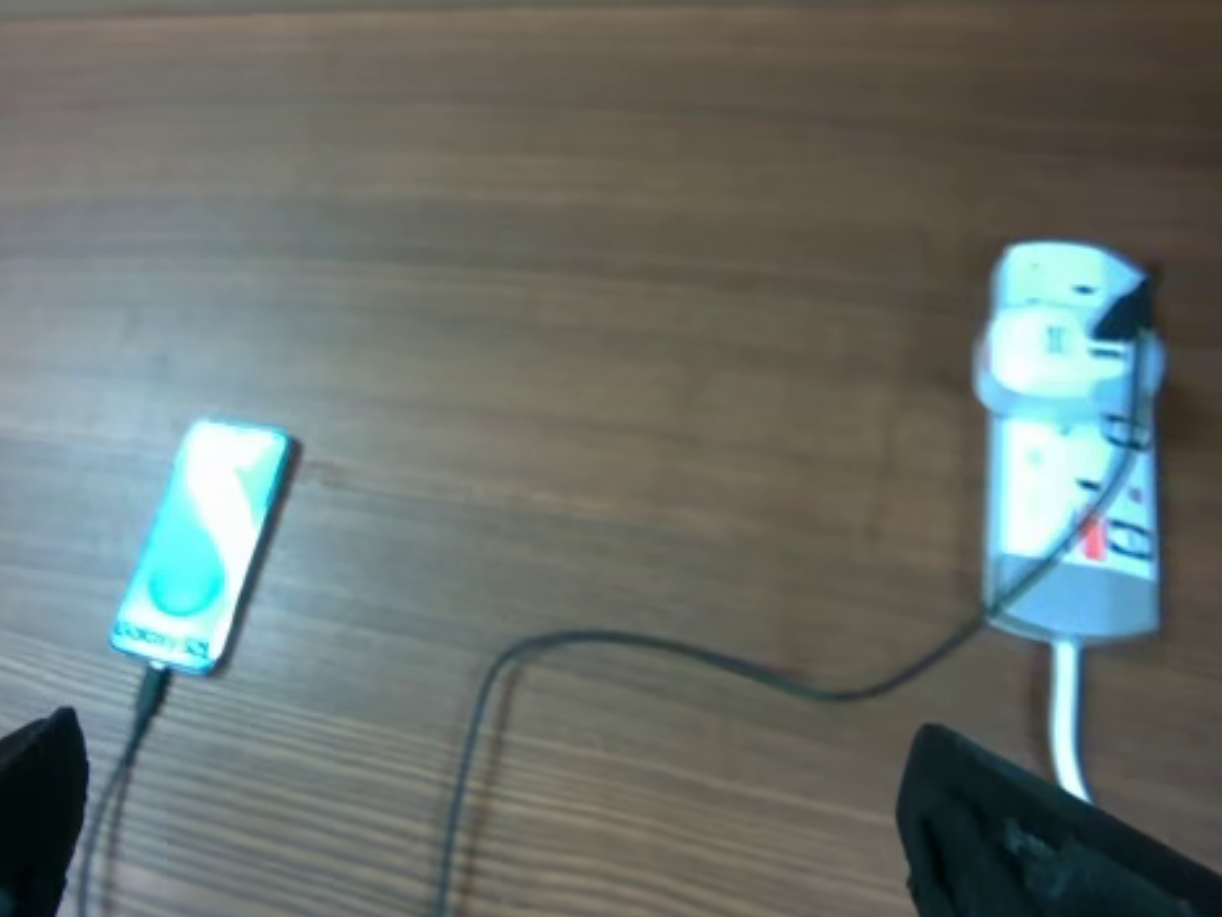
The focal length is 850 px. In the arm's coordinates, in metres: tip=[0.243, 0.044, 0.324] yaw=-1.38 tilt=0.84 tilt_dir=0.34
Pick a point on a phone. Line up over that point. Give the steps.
Phone: at (202, 555)
Spot straight below the gripper: (609, 802)
Error right in the picture ≈ -0.227 m
Error up in the picture ≈ 0.129 m
Picture right, in the arm's axes = (cos(yaw), sin(yaw)) = (cos(-1.38), sin(-1.38)) = (0.190, -0.982)
Picture up, in the arm's axes = (-sin(yaw), cos(yaw)) = (0.982, 0.190)
Move = error right × picture right + error up × picture up = -0.227 × (0.190, -0.982) + 0.129 × (0.982, 0.190) = (0.084, 0.247) m
Target = tip + move = (0.243, 0.044) + (0.084, 0.247) = (0.327, 0.291) m
Distance to move = √(0.084² + 0.247²) = 0.261 m
Lined up before moving (within 0.02 m)? 0.261 ≥ 0.02, so no
